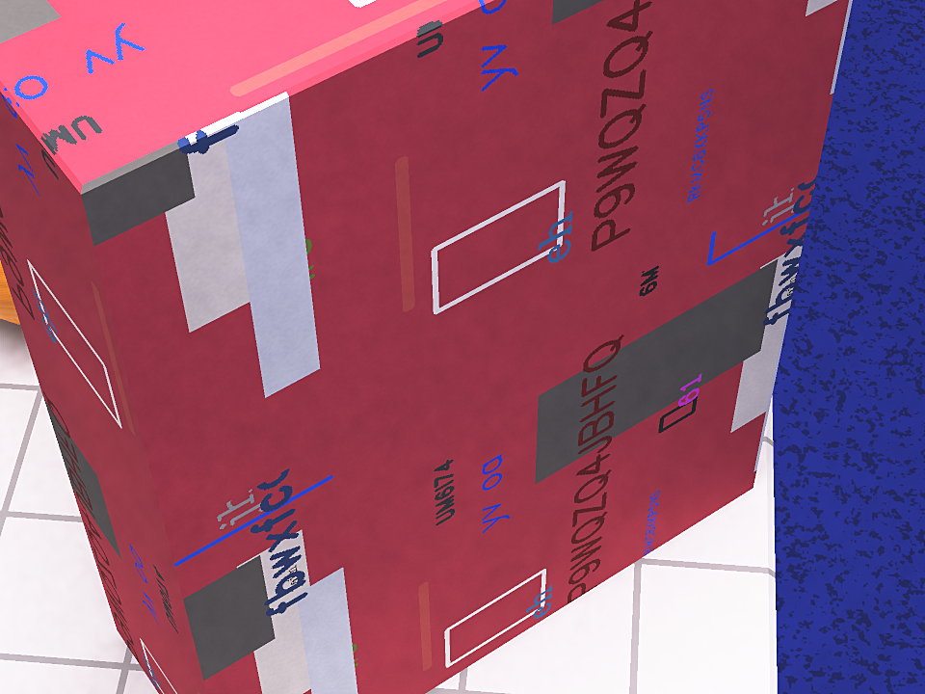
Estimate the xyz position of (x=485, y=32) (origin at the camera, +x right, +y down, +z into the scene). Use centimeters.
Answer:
(0.4, -4.9, 28.0)

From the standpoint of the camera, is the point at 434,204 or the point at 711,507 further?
the point at 711,507

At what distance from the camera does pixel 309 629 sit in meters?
0.372

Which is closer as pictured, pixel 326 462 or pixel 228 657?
pixel 326 462

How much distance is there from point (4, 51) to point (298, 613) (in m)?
0.142

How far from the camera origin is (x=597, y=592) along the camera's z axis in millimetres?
444

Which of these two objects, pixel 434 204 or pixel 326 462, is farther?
pixel 326 462

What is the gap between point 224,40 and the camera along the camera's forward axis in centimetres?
27.0

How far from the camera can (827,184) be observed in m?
1.817

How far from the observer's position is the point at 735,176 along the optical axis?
13.93 inches

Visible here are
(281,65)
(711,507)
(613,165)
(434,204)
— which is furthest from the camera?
(711,507)

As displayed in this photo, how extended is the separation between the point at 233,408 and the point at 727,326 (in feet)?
0.433

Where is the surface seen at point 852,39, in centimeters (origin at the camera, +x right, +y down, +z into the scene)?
(42.2, -33.4, 195.3)

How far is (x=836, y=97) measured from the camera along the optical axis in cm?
189.6

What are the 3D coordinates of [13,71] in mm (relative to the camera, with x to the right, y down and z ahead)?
(-66, -41, 266)

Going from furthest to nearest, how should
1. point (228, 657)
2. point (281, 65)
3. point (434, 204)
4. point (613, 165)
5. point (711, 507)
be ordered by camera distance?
point (711, 507) → point (228, 657) → point (613, 165) → point (434, 204) → point (281, 65)

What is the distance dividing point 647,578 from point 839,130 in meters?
1.487

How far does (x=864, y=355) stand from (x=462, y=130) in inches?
56.57

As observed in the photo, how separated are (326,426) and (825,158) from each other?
157.8cm

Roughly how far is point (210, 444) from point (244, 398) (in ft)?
0.035

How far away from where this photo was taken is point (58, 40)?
0.886 feet

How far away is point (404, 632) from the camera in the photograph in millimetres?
399

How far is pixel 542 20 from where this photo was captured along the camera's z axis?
0.939 ft
